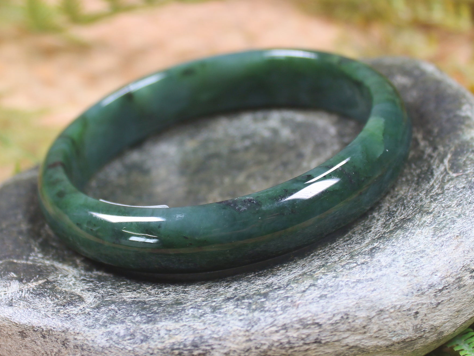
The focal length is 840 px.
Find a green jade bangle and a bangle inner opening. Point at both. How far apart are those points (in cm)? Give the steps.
Green jade bangle: pixel (242, 214), depth ≈ 14.4 cm
Bangle inner opening: pixel (222, 157), depth ≈ 18.4 cm
Gap across the image ≈ 0.9 cm
Depth gap = 18.4 - 14.4 = 4.0 cm
Total distance = √(gap across the image² + depth gap²) = √(0.9² + 4.0²) = 4.1 cm
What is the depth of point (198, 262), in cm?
14.7
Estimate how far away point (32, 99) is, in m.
0.238
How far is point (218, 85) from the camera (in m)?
0.190
